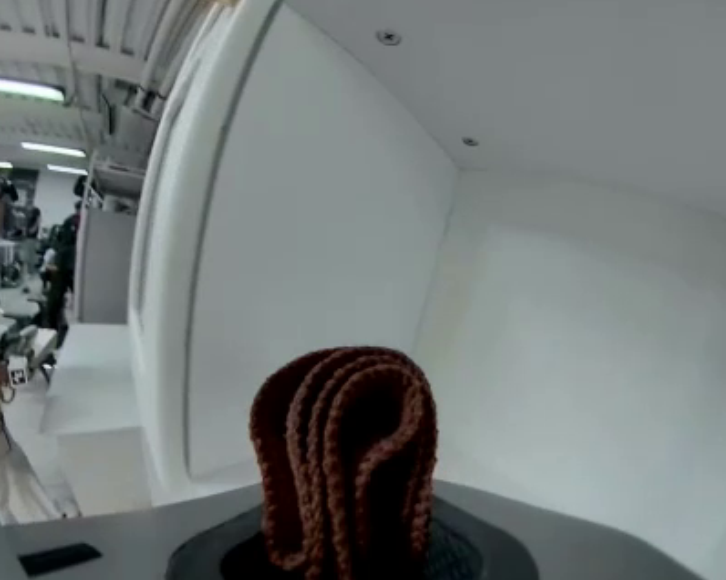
Which sits further from the lens, point (311, 110) or point (506, 285)? Return JSON.
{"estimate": "point (506, 285)"}

How far back from the lens is point (458, 352)? Report lengths in meters. Return JSON.
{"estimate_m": 0.280}

distance from point (506, 285) to point (449, 104)? Report lengths in meters. Return JSON.
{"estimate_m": 0.173}

Need depth of point (414, 318) from the camera. Report lengths in meters. Return JSON.
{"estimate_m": 0.299}

